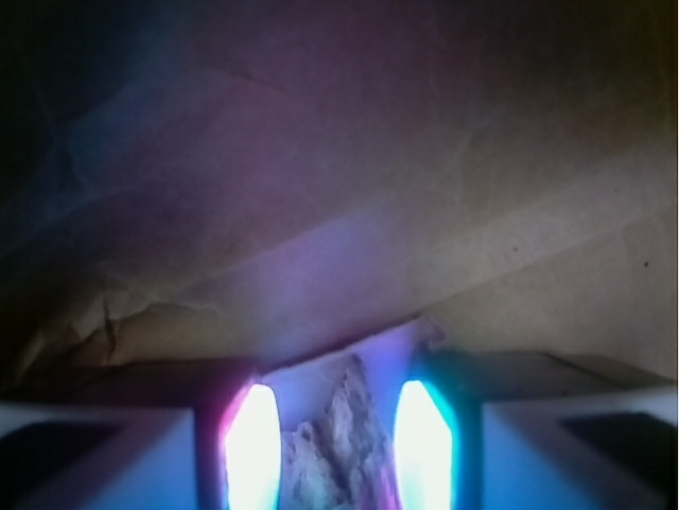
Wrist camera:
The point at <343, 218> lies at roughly 0.050 meters from the camera.
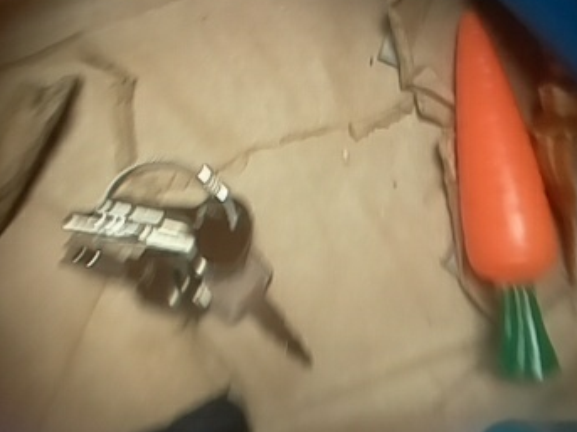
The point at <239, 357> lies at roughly 0.199 meters from the camera.
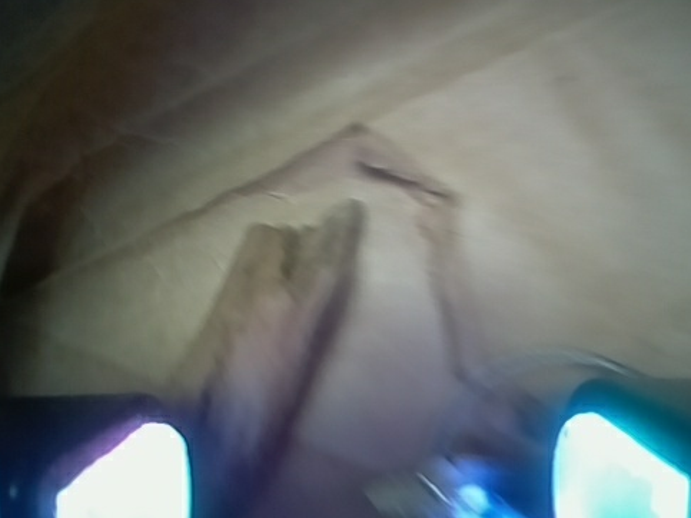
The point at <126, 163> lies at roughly 0.096 meters from the camera.
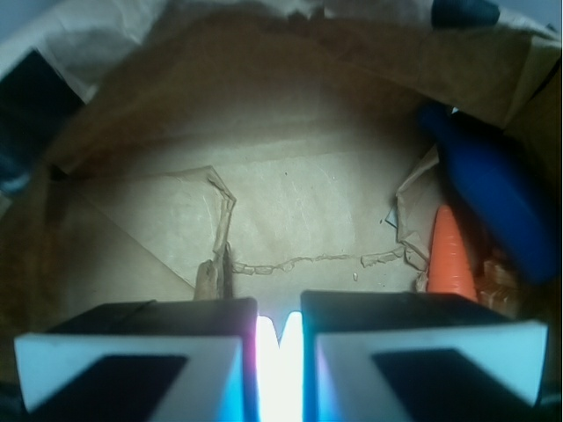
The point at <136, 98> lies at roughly 0.140 meters from the camera.
